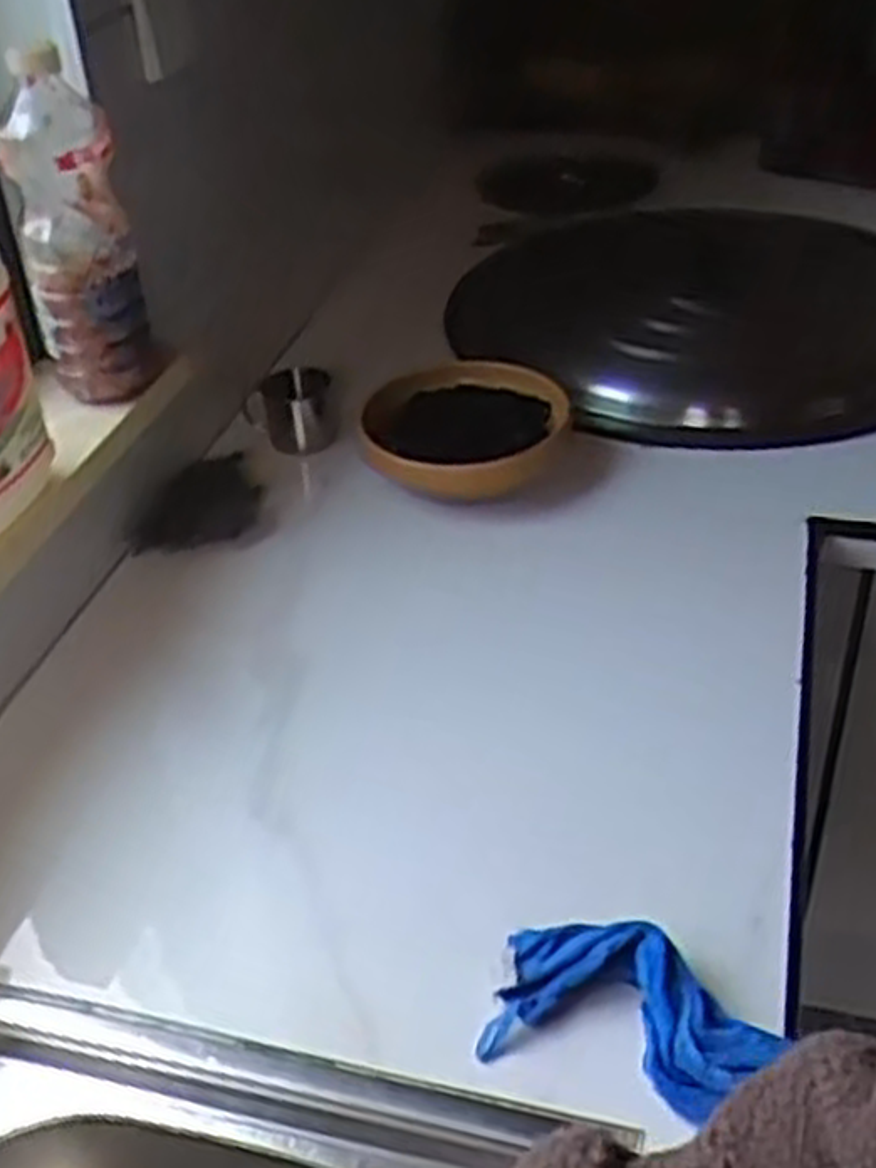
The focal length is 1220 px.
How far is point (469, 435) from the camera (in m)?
1.163
